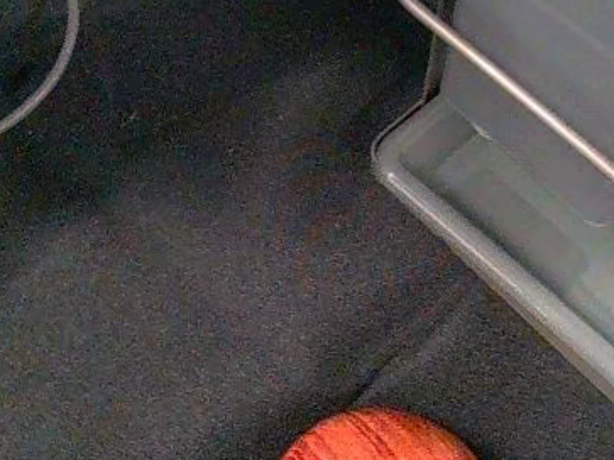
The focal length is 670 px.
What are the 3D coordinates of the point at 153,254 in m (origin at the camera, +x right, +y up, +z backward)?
(-0.051, -0.008, -0.221)

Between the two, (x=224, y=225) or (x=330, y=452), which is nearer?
(x=330, y=452)

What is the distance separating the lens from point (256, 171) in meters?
0.233

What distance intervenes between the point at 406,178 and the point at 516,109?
0.171 ft

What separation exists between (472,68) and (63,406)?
154 millimetres

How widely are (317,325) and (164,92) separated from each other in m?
0.105

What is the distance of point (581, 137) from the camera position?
139 millimetres

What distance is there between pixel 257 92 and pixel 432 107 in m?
0.065

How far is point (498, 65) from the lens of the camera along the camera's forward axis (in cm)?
16.0

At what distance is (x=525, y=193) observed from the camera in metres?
0.212

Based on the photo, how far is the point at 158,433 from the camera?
19.7cm

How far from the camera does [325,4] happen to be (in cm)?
26.2

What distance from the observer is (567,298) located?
19.6 centimetres

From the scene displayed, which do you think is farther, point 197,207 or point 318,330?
point 197,207

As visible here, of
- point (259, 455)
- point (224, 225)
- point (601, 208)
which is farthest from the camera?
point (224, 225)

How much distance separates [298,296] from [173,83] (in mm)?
95

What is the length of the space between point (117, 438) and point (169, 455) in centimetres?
1.7

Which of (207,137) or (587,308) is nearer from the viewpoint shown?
(587,308)

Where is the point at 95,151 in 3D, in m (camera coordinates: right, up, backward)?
(-0.074, 0.028, -0.239)

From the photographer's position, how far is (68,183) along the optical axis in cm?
23.4

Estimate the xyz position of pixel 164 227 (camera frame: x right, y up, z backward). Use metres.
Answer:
(-0.047, 0.001, -0.225)

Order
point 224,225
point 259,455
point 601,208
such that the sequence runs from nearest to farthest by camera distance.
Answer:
1. point 601,208
2. point 259,455
3. point 224,225

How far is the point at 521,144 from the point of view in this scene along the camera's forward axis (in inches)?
6.76
